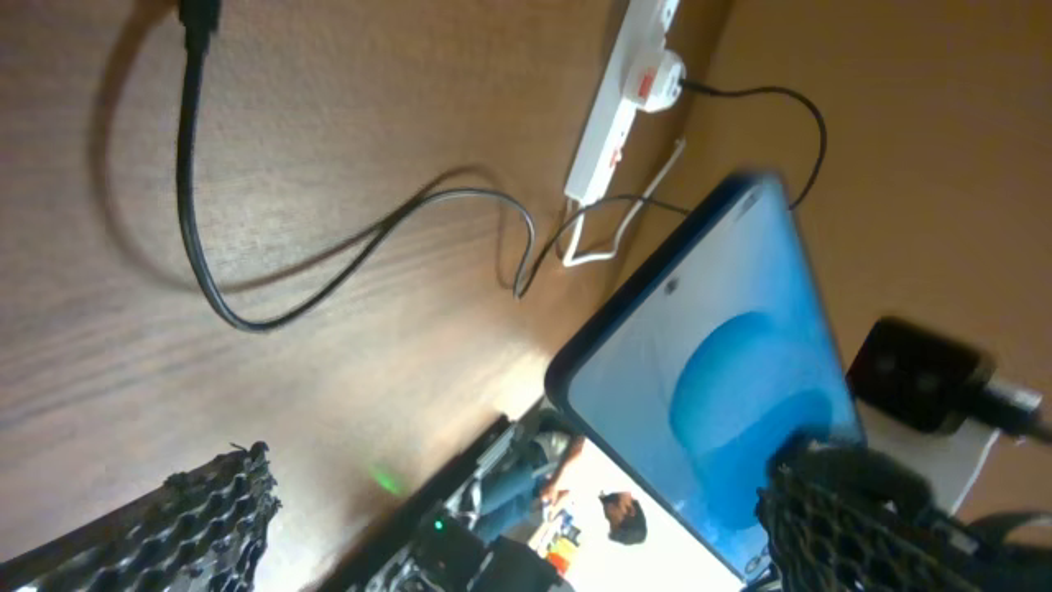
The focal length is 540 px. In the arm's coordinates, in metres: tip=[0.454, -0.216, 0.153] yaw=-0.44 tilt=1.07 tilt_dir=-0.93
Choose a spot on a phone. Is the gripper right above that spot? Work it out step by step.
Phone: at (696, 375)
Spot straight below the gripper: (32, 175)
Offset right in the image ≈ 0.059 m
Offset up in the image ≈ -0.029 m
Image right, in the arm's axes = (cos(yaw), sin(yaw)) = (cos(-0.44), sin(-0.44)) = (0.905, -0.426)
Image up, in the arm's axes = (-sin(yaw), cos(yaw)) = (0.426, 0.905)
Move = offset right * image right + offset up * image up = 0.059 * (0.905, -0.426) + (-0.029) * (0.426, 0.905) = (0.041, -0.051) m
Target = tip + move = (0.454, -0.216) + (0.041, -0.051) = (0.495, -0.267) m
Length of the move = sqrt(0.041^2 + (-0.051)^2) = 0.065 m
Lined up (within 0.02 m)? 0.065 >= 0.02, so no
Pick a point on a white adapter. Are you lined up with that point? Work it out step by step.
White adapter: at (645, 68)
Spot straight below the gripper: (32, 175)
Offset right in the image ≈ 0.385 m
Offset up in the image ≈ -0.124 m, ignoring height (the point only appears above the landing spot because of the viewpoint)
Image right, in the arm's axes = (cos(yaw), sin(yaw)) = (cos(-0.44), sin(-0.44)) = (0.905, -0.426)
Image up, in the arm's axes = (-sin(yaw), cos(yaw)) = (0.426, 0.905)
Move = offset right * image right + offset up * image up = 0.385 * (0.905, -0.426) + (-0.124) * (0.426, 0.905) = (0.296, -0.276) m
Target = tip + move = (0.454, -0.216) + (0.296, -0.276) = (0.750, -0.492) m
Length of the move = sqrt(0.296^2 + (-0.276)^2) = 0.405 m
Lined up (within 0.02 m)? 0.405 >= 0.02, so no
